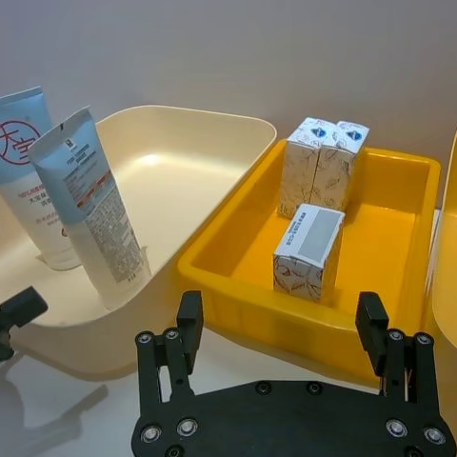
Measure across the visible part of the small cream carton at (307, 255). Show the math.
Actual size ≈ 6.9 cm
Endpoints: (298, 296), (319, 206)
Size in pixels = √((319 - 298)² + (296 - 206)²) = 92 px
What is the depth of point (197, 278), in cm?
28.0
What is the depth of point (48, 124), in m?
0.338
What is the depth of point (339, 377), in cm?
28.9
